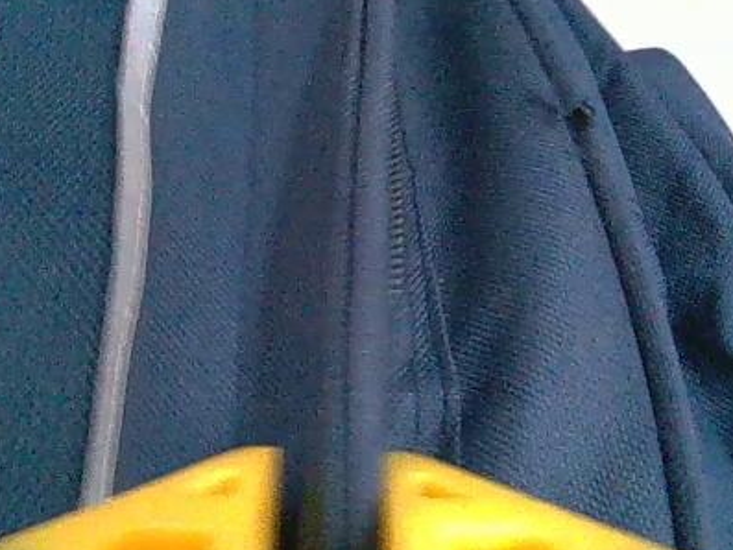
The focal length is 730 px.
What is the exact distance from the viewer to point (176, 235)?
0.446 feet

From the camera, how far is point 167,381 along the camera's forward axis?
125 mm

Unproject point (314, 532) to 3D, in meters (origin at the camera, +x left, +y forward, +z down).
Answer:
(0.006, 0.084, 0.029)

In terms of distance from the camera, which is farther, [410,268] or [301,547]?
[410,268]

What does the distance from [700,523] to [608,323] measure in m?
0.032

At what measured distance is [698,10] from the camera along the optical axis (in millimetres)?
267

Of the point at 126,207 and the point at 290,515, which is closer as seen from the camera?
the point at 290,515

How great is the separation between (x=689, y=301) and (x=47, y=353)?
0.125 m

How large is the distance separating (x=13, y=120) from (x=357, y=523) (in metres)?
0.120

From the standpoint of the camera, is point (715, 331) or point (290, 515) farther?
point (715, 331)

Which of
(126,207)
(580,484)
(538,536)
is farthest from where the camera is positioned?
(126,207)

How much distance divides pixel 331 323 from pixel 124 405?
0.048 metres

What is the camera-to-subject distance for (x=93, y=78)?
0.500 feet

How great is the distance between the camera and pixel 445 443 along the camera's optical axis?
0.118 meters

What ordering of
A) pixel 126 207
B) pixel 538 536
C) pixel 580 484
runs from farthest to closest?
pixel 126 207, pixel 580 484, pixel 538 536

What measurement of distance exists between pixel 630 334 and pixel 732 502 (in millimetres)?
41

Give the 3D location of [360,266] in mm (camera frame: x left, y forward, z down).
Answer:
(1, 101, -1)

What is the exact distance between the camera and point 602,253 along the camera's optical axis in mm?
129

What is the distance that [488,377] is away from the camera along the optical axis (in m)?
0.121

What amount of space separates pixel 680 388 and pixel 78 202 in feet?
0.379

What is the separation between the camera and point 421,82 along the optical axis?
0.502 feet

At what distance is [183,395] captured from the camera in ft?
0.405

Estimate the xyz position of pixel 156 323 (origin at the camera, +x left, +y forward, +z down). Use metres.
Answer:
(0.038, 0.129, 0.009)
